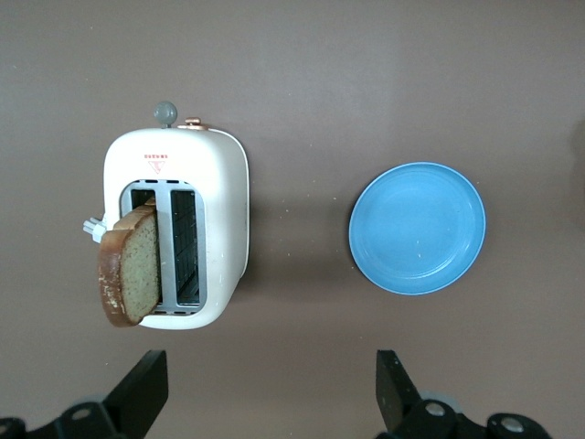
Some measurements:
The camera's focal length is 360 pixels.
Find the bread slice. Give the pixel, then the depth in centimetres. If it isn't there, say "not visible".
(128, 270), 32.1 centimeters

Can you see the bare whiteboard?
no

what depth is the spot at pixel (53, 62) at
Looks like 48.5 centimeters.

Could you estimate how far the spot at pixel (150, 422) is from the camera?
I'd estimate 13.1 centimeters.

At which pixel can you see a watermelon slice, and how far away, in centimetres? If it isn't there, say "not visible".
not visible

